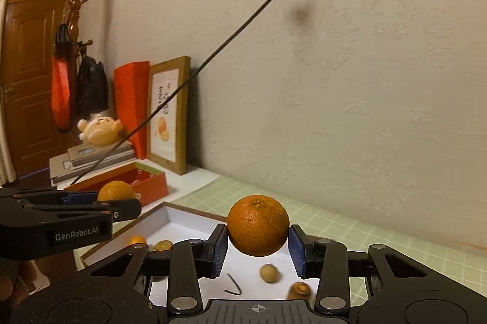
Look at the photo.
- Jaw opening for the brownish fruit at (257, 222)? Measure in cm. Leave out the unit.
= 3.3
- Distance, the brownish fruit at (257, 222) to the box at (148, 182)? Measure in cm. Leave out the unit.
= 49.0
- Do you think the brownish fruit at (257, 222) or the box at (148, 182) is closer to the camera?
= brownish fruit
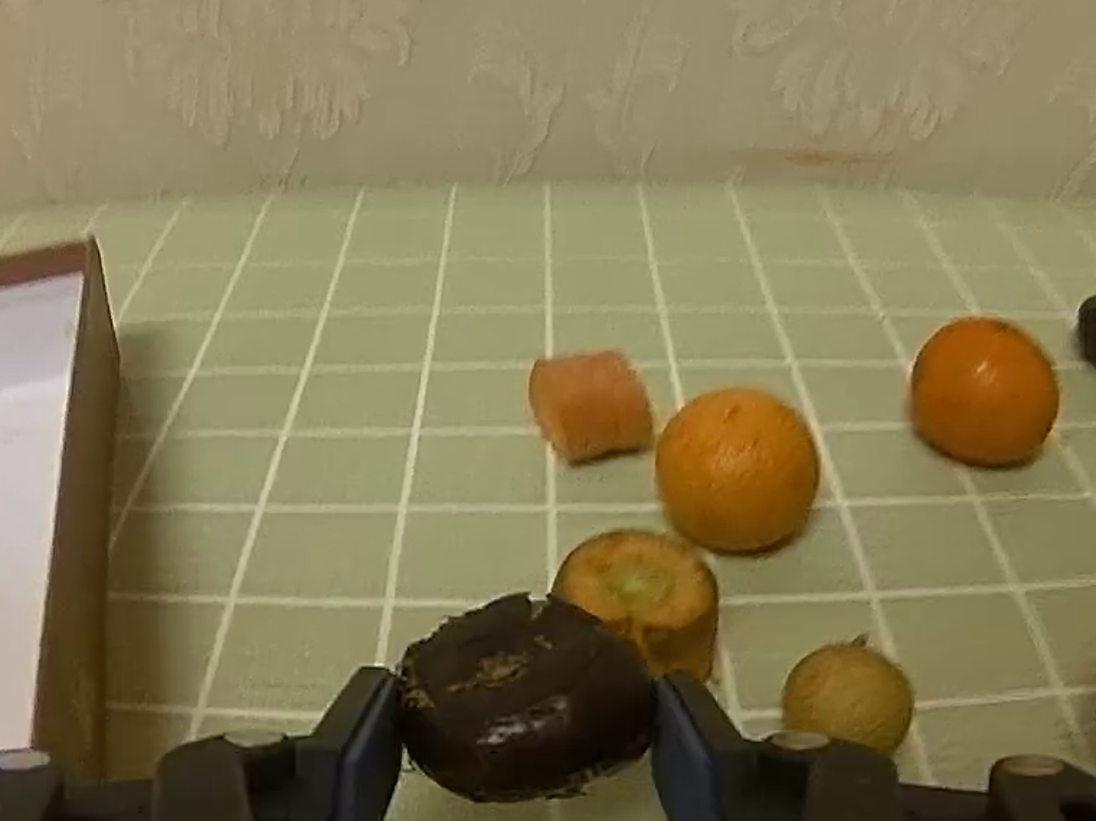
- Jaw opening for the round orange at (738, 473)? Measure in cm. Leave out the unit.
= 3.8
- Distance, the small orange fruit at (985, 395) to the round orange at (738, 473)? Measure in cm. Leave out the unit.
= 8.1
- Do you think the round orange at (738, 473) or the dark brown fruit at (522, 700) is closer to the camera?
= dark brown fruit
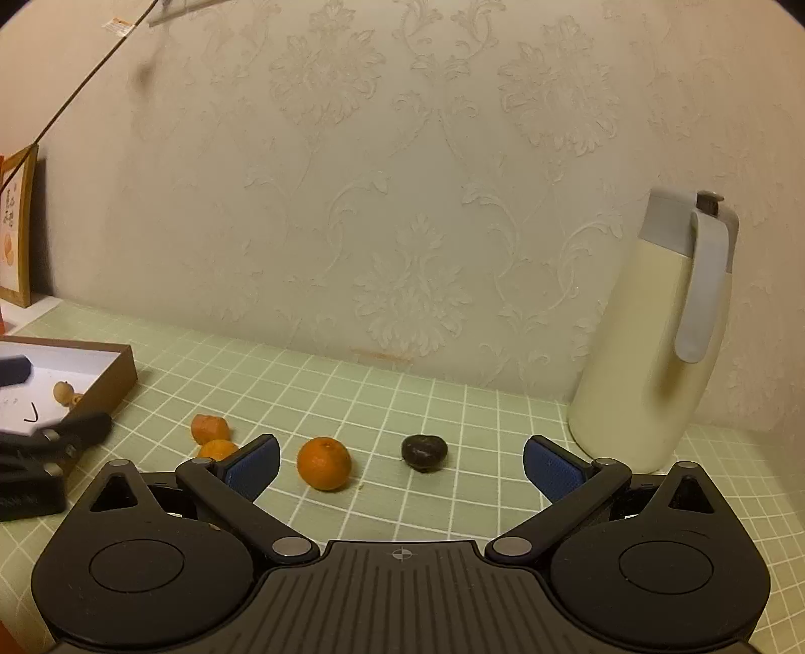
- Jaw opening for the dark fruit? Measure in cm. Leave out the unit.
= 3.8
